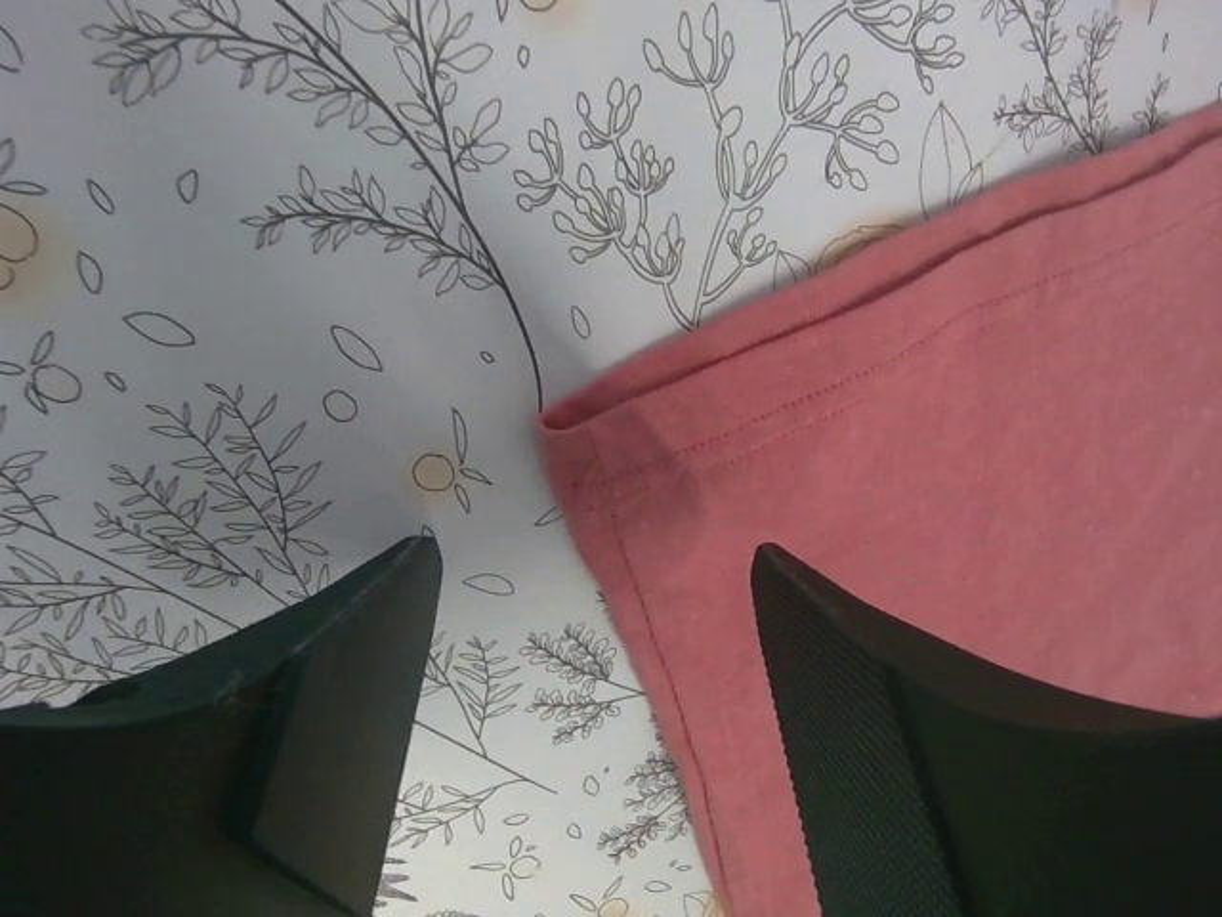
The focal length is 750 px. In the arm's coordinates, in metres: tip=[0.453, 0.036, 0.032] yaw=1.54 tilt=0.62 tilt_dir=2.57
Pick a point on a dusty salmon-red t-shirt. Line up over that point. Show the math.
Dusty salmon-red t-shirt: pixel (969, 419)
Spot straight below the gripper: (566, 527)
Offset right in the image ≈ 0.108 m
Offset up in the image ≈ 0.014 m
Image right, in the arm's axes = (cos(yaw), sin(yaw)) = (cos(1.54), sin(1.54)) = (0.031, 1.000)
Image up, in the arm's axes = (-sin(yaw), cos(yaw)) = (-1.000, 0.031)
Move = offset right × image right + offset up × image up = 0.108 × (0.031, 1.000) + 0.014 × (-1.000, 0.031) = (-0.011, 0.108) m
Target = tip + move = (0.453, 0.036) + (-0.011, 0.108) = (0.442, 0.144) m
Distance to move = √((-0.011)² + 0.108²) = 0.109 m
Lined up before the move (within 0.02 m)? 0.109 ≥ 0.02, so no
